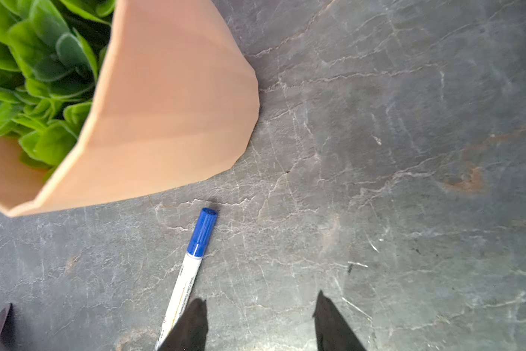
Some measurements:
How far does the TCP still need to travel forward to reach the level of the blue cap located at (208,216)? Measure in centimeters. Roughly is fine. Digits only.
9
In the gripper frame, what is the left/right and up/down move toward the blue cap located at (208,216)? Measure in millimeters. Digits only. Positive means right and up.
(-38, -29)
